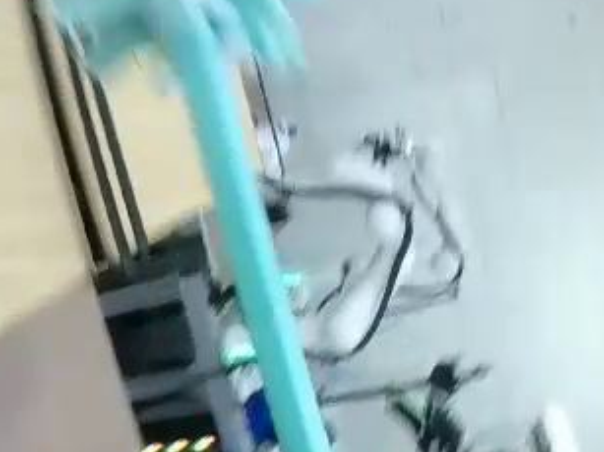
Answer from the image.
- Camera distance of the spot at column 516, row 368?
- 3.40 meters.
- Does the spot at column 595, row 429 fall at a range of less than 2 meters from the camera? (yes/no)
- No.
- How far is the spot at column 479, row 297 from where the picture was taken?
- 3.37 meters.
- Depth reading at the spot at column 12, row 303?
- 0.26 meters.
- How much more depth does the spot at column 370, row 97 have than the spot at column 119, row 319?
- 0.78 meters.
